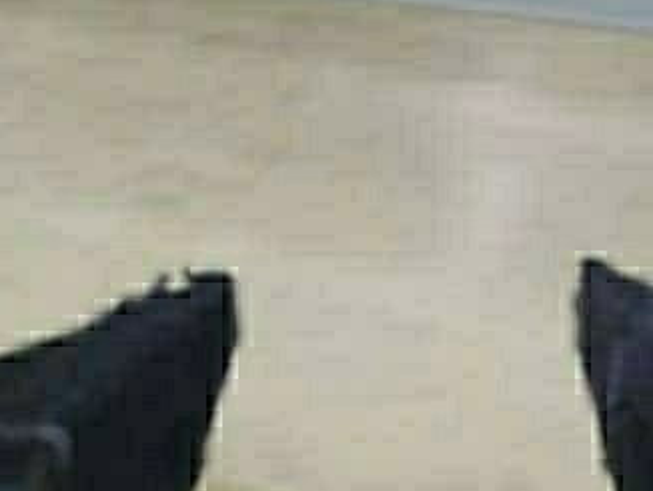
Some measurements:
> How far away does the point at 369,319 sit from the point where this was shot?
Close to 32.9 inches.
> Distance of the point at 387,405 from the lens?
Around 30.7 inches.
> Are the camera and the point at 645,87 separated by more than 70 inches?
no
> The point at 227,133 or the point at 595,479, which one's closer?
The point at 595,479.
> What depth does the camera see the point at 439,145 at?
Roughly 37.3 inches.
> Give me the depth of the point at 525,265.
Looks like 33.3 inches.
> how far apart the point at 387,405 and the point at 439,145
Somewhere around 9.6 inches.
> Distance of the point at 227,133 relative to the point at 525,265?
~10.8 inches
